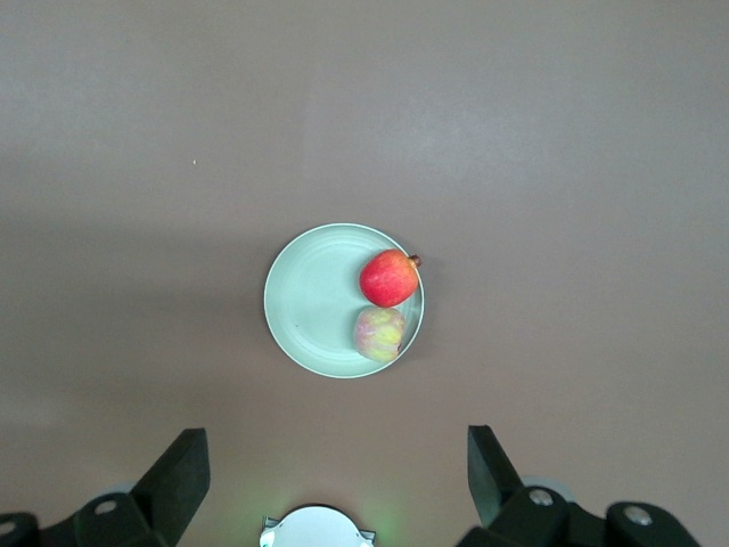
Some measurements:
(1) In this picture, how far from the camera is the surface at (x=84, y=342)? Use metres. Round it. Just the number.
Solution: 0.66
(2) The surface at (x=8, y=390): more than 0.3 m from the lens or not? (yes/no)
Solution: Yes
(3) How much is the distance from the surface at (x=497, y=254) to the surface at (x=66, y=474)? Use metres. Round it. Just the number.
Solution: 0.76
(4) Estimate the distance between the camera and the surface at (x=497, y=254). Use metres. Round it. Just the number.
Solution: 0.63
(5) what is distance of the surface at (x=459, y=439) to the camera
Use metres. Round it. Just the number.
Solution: 0.69
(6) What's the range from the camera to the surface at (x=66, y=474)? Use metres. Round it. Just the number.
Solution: 0.71
